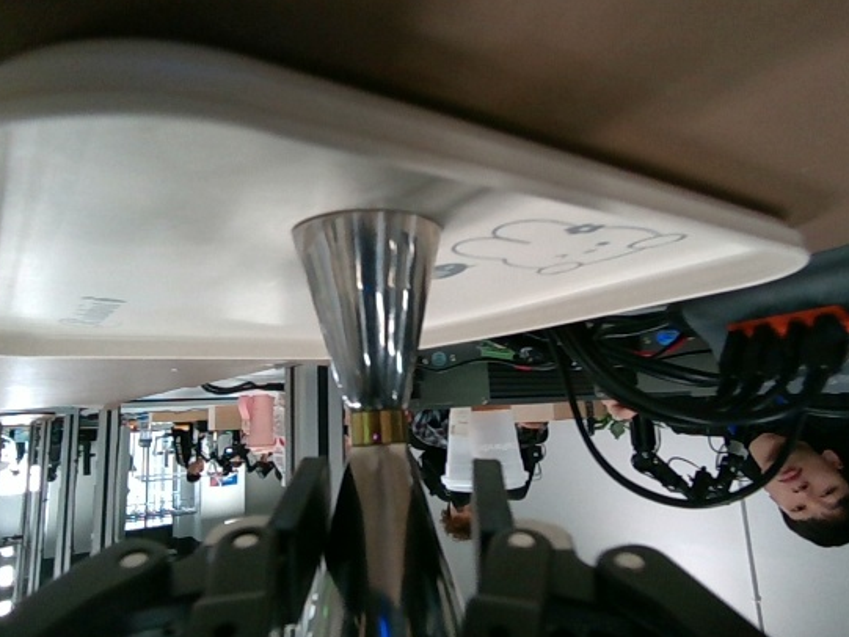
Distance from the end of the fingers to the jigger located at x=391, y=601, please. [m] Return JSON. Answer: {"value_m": 0.038}
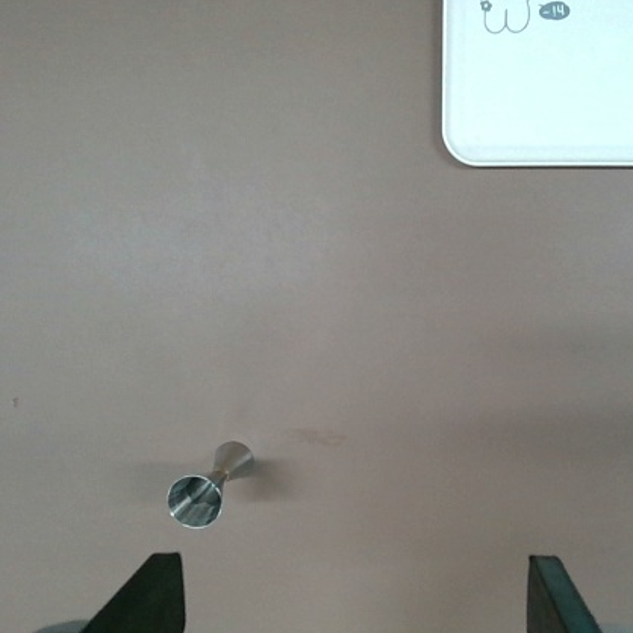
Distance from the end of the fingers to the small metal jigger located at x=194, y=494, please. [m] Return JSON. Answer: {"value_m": 0.385}
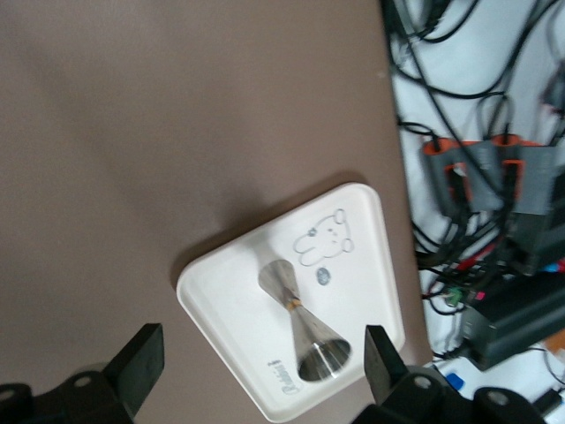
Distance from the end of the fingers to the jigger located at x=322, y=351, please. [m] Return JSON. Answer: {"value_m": 0.114}
